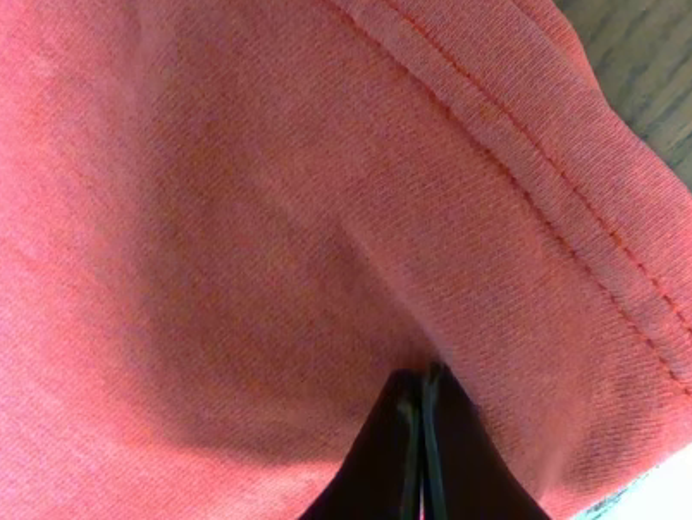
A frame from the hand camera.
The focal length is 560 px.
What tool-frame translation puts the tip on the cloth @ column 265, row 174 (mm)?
left by 26, up by 37 and forward by 15
